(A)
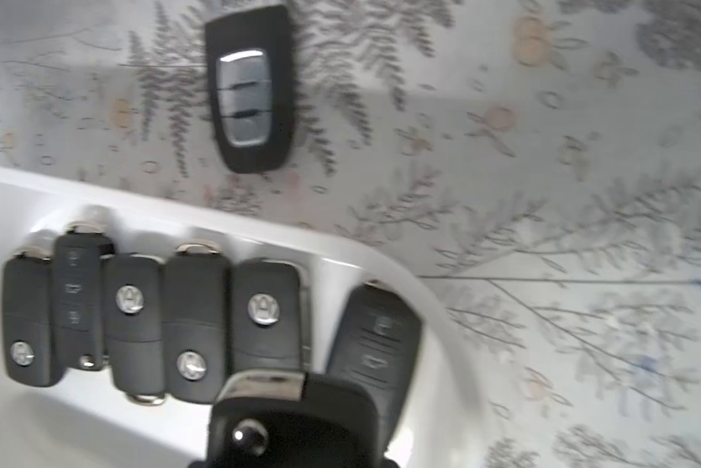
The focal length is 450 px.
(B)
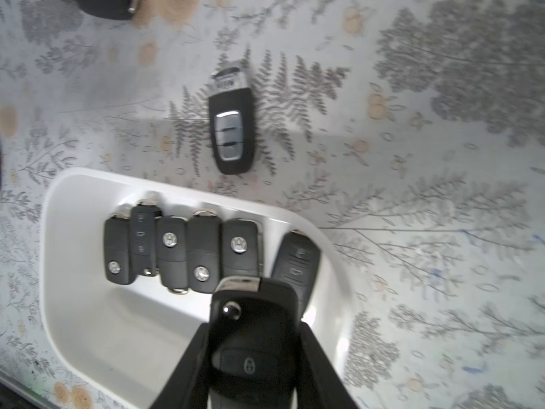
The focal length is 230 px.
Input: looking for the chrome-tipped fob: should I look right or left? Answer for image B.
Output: left
